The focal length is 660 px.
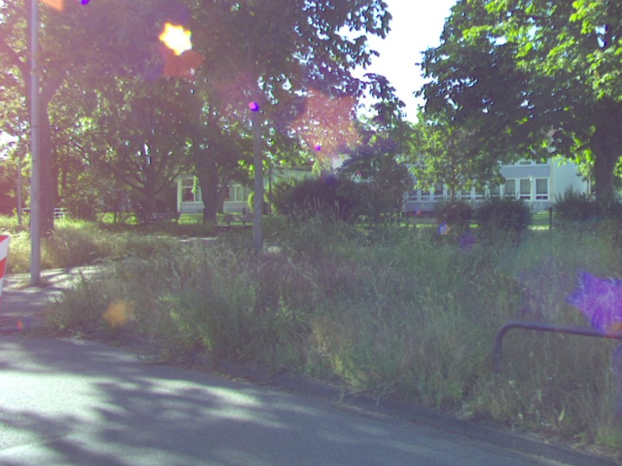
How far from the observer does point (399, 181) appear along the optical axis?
64.9 ft

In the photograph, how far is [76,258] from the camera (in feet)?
50.1

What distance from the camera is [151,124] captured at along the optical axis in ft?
102

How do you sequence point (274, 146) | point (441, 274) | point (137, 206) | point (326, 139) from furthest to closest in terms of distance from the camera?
point (326, 139)
point (137, 206)
point (274, 146)
point (441, 274)

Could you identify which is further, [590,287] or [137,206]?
[137,206]

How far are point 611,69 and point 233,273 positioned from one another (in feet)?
30.4

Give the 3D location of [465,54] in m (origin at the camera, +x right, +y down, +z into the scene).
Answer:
(3.67, -4.13, 15.11)

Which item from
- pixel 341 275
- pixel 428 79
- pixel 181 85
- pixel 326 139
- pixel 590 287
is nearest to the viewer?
pixel 590 287

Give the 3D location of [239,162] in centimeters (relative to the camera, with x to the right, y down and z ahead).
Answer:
(-278, -275, 2616)

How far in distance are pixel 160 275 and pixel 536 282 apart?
5.06 meters

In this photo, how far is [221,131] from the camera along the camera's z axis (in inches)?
1182

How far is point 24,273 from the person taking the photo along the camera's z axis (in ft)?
46.3

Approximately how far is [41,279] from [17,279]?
167 cm

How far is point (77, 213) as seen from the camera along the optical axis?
117 feet

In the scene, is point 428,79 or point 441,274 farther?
point 428,79

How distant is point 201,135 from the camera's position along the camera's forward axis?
2608 cm

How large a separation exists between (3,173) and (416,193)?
1306 inches

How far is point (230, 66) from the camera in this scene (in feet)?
37.5

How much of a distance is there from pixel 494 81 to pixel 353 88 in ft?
21.4

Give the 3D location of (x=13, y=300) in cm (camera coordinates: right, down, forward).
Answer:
(-447, 97, 1061)

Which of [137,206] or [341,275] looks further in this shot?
[137,206]

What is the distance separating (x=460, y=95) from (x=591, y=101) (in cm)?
391

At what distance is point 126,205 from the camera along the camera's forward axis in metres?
33.3
